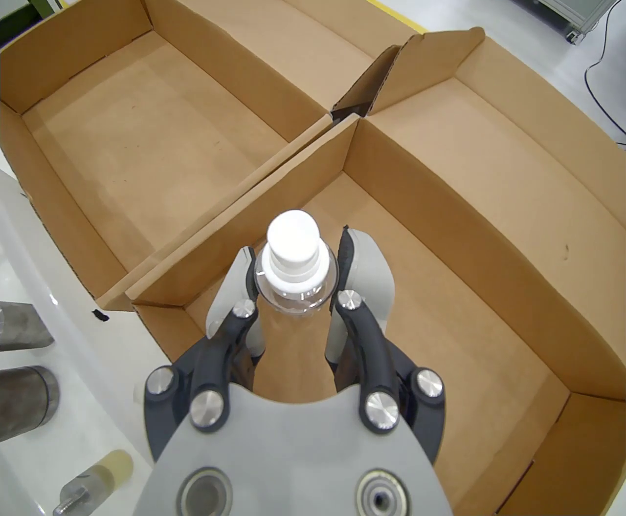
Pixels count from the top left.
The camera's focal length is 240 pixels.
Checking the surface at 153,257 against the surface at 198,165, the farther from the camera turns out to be the surface at 198,165.
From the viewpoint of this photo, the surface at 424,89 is twenty-two centimetres away.
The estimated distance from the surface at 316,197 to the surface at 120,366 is twenty-three centimetres.
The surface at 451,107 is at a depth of twenty-three centimetres.
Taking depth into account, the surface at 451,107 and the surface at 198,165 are twenty-seven centimetres apart.
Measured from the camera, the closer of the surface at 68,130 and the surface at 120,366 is the surface at 120,366.
